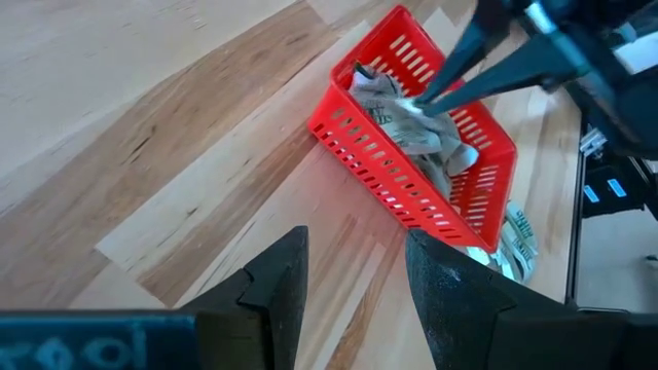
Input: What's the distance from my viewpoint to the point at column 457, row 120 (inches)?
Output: 10.8
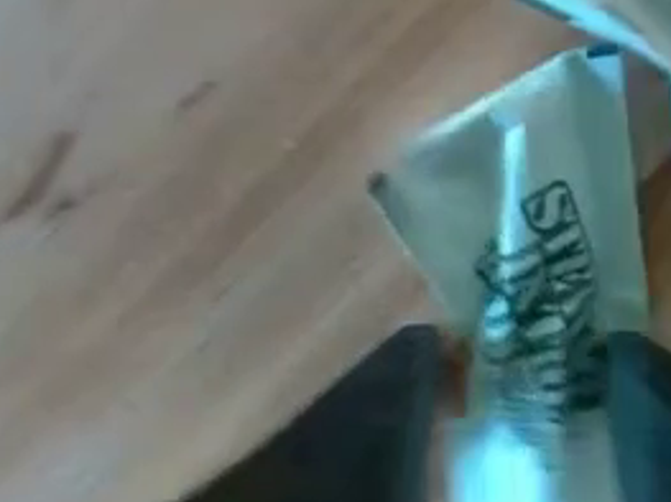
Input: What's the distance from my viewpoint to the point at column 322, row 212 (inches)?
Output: 3.6
